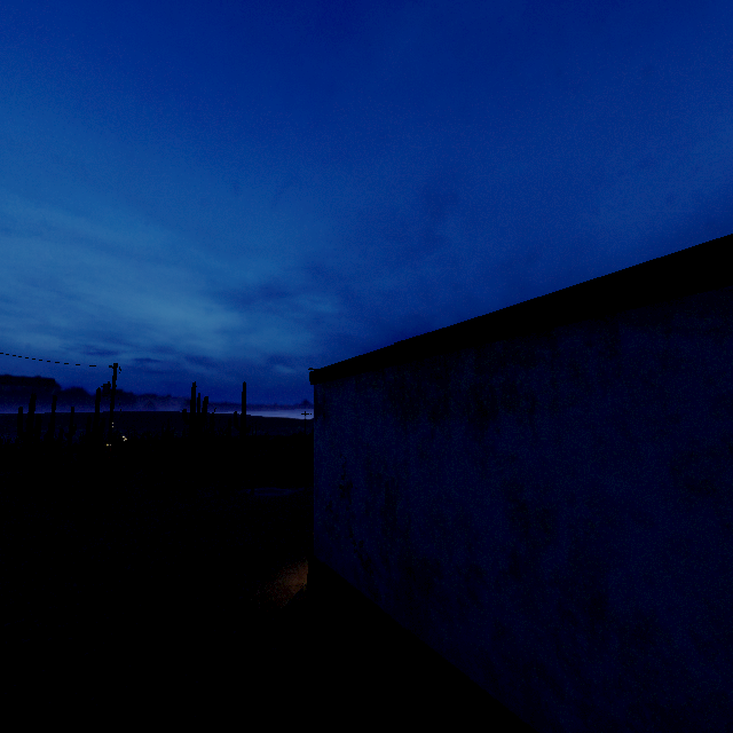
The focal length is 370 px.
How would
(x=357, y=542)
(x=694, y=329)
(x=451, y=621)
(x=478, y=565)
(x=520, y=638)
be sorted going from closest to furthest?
(x=694, y=329) < (x=520, y=638) < (x=478, y=565) < (x=451, y=621) < (x=357, y=542)

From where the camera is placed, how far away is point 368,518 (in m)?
5.23

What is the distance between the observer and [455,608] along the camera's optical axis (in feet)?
12.2

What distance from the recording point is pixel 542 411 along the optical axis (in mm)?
3006

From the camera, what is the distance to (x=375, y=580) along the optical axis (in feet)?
16.4

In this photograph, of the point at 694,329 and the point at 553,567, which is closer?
the point at 694,329

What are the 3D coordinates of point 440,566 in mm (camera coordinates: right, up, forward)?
(791, -2140, 3924)

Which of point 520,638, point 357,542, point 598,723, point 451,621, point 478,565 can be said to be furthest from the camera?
point 357,542

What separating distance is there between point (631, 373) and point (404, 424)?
102 inches

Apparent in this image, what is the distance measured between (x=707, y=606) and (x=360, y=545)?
4.08m

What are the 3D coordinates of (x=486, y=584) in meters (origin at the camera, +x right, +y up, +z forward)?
(1.11, -2.02, 3.39)

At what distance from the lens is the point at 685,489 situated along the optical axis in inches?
85.9

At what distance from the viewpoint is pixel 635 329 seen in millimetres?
2459

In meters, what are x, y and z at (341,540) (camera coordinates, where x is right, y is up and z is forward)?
(-0.40, -2.79, 5.88)

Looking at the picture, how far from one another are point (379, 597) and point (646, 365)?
428 cm

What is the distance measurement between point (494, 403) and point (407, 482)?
5.49 ft

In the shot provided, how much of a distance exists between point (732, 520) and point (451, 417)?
221 cm

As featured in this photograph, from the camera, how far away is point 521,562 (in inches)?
122

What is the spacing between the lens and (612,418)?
2549 millimetres

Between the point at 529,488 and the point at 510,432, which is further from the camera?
the point at 510,432

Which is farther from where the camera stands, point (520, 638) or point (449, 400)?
point (449, 400)

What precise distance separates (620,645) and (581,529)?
27.9 inches

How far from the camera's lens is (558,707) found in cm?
276
